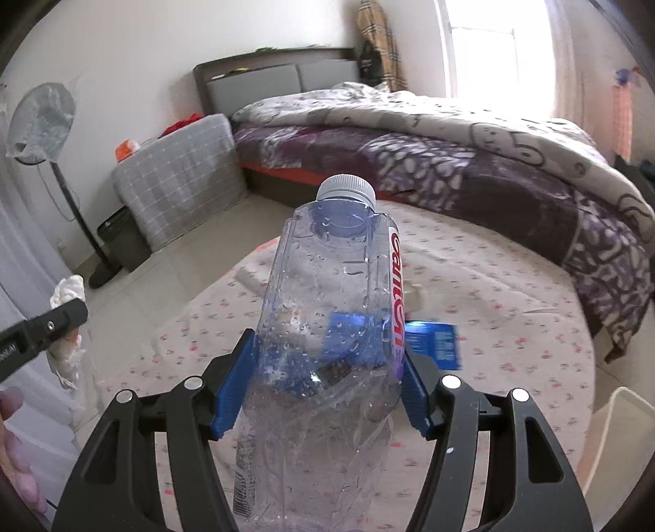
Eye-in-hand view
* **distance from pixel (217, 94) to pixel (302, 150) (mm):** 985
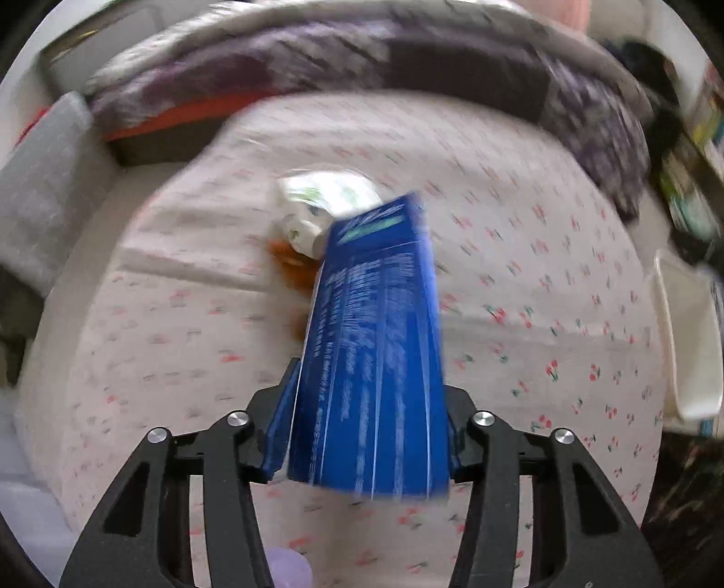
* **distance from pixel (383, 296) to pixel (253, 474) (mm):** 77
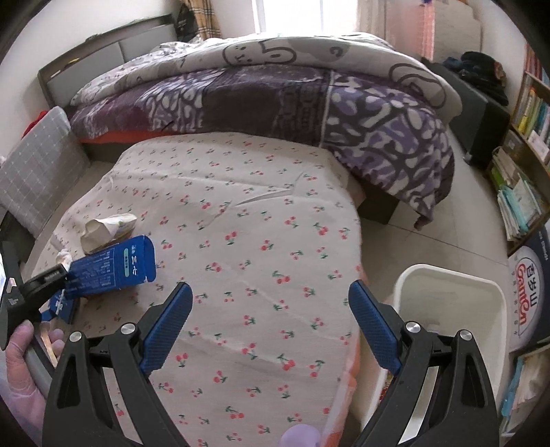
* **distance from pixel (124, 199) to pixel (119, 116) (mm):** 475
